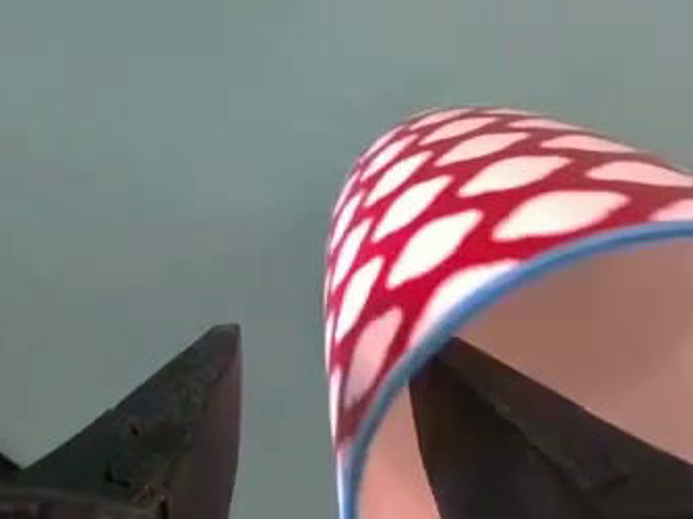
Depth estimate for the surface at (x=44, y=191), please. Answer: 18.1 cm.
Depth estimate for the surface at (x=313, y=307), please. Answer: 20.9 cm.
Depth estimate for the surface at (x=98, y=166), please. Answer: 18.0 cm.
Depth estimate for the surface at (x=27, y=290), please. Answer: 19.4 cm.
Depth estimate for the surface at (x=642, y=9), please. Answer: 18.0 cm.
Depth estimate for the surface at (x=15, y=1), please. Answer: 15.7 cm.
Next, the distance between the surface at (x=44, y=191) and the surface at (x=98, y=166). Answer: 1.8 cm.
Can you tell how far the surface at (x=342, y=112) is from the camera? Answer: 18.2 cm.
